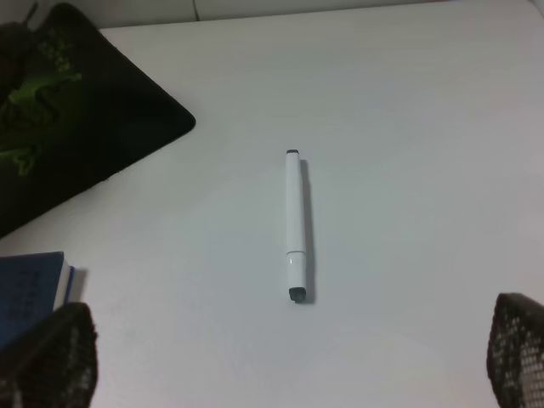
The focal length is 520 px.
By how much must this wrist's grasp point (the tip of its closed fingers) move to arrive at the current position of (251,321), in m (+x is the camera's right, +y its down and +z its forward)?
(-0.020, 0.060, 0.277)

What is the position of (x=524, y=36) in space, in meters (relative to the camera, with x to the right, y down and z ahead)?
(0.295, -0.199, 0.618)

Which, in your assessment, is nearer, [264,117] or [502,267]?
[502,267]

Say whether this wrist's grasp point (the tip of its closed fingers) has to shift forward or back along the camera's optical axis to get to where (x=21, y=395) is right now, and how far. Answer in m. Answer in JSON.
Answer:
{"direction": "back", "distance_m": 0.024}

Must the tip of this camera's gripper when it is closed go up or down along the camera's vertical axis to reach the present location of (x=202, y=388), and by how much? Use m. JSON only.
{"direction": "down", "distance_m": 0.099}

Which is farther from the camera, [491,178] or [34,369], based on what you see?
[491,178]

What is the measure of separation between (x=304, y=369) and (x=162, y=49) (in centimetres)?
43.2

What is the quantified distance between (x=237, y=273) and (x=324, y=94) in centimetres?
24.1

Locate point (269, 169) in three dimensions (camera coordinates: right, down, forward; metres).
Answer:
(-0.004, -0.034, 0.499)

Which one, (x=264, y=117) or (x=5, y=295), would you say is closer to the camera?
(x=5, y=295)

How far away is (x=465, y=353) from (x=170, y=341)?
8.49 inches

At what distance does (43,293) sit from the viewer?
39.9 centimetres

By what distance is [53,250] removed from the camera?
452 mm

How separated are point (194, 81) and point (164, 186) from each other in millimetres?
160

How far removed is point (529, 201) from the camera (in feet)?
1.507

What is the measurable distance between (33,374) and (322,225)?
14.31 inches

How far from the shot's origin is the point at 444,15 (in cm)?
65.3

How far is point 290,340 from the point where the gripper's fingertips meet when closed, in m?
0.275

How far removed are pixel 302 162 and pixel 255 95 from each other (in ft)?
0.378

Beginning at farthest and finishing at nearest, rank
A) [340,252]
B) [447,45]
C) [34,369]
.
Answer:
1. [447,45]
2. [340,252]
3. [34,369]

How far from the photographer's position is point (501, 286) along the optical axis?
1.337ft

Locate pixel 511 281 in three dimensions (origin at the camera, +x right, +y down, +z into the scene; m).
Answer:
(0.186, 0.061, 0.411)

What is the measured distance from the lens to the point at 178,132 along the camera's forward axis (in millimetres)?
537

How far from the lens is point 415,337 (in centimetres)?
38.4

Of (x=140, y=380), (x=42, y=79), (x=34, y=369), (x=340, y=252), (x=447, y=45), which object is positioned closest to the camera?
(x=34, y=369)

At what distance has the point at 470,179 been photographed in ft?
1.569

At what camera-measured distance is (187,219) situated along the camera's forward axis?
465 mm
